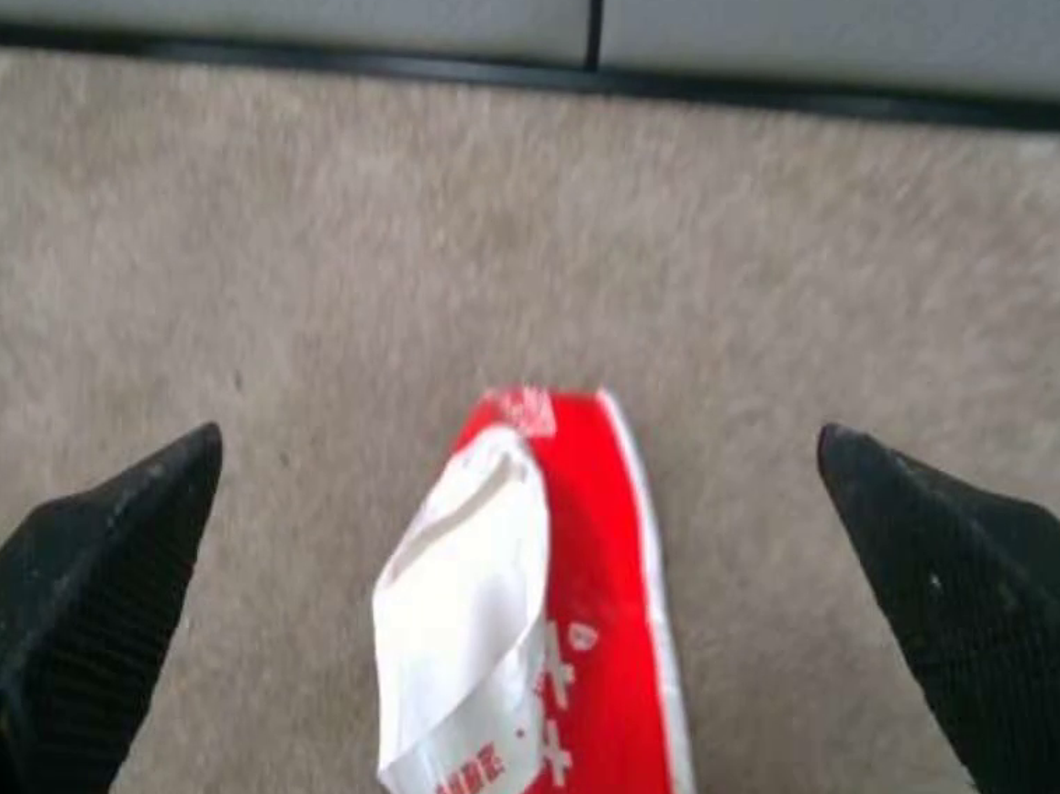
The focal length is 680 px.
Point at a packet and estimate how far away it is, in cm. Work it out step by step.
Position in the image: (582, 661)
Edges: (377, 664), (669, 628)
Apparent span = sqrt((669 - 377)^2 + (664 - 628)^2) = 294 px
True span: about 9.3 cm
Depth = focal length * true span / apparent span = 680 * 9.3 / 294 = 21.5 cm
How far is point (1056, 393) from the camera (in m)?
0.248
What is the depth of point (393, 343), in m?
0.289
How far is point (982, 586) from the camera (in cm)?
8.4
